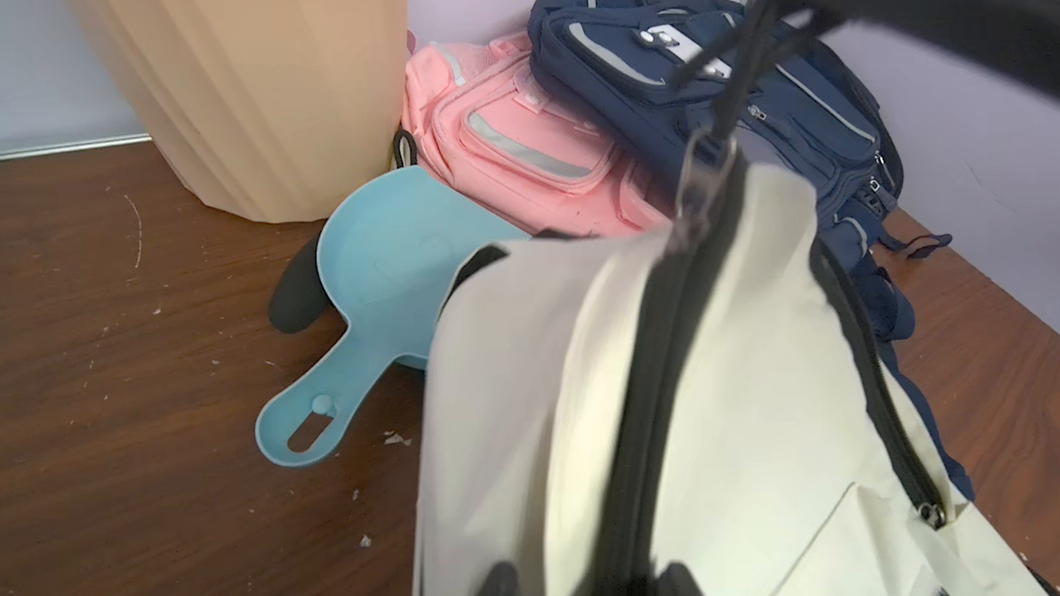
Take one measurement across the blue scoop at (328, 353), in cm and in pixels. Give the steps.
Actual size ≈ 18.2 cm
Opposite edges: (258, 444), (455, 191)
Apparent size = sqrt((455 - 258)^2 + (444 - 191)^2) = 321 px
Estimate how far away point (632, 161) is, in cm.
41.1
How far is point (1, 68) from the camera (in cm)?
33.4
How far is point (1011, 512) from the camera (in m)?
0.357
